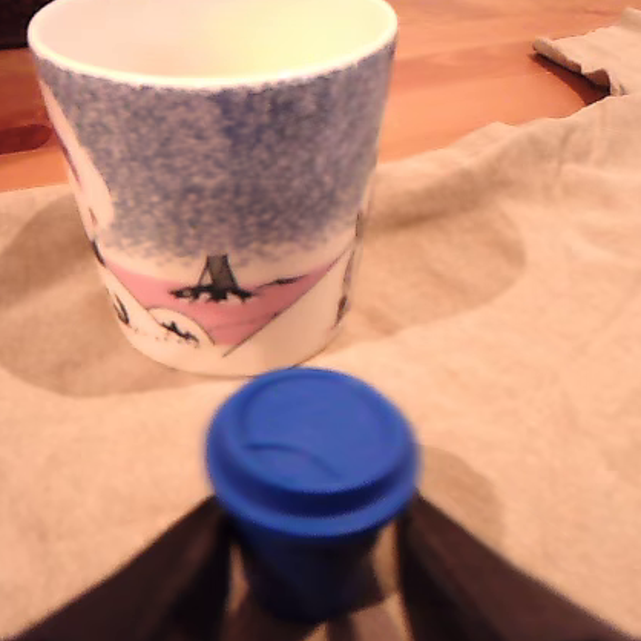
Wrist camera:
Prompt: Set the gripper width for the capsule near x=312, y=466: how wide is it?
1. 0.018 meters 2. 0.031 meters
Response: 2

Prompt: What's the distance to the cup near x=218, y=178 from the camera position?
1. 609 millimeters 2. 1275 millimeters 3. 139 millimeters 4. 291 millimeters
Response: 3

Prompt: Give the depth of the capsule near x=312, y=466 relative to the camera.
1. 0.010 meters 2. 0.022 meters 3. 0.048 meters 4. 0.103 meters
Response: 4

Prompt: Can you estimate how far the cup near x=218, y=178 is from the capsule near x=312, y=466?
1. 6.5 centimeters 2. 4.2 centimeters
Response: 1

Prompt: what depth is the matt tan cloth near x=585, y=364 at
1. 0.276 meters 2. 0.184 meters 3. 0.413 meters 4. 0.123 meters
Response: 2

